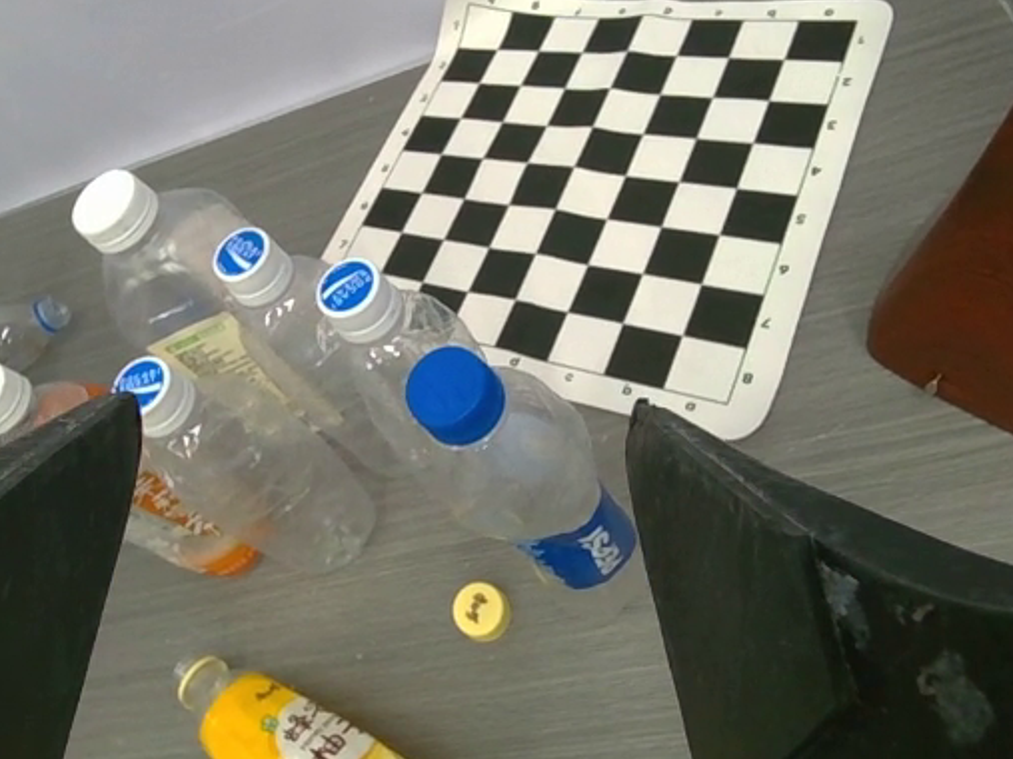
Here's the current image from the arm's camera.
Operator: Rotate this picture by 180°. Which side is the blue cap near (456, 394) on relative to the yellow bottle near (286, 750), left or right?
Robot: Left.
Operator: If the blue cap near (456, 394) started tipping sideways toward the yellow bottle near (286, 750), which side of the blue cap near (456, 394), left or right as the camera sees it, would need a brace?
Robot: Left.
